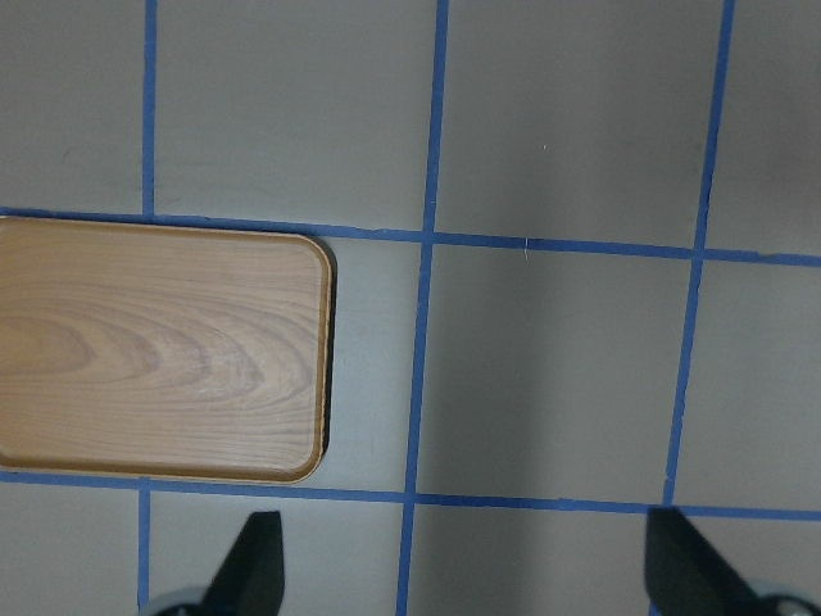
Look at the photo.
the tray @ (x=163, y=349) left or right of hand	Left.
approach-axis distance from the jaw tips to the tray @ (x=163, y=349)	364 millimetres.
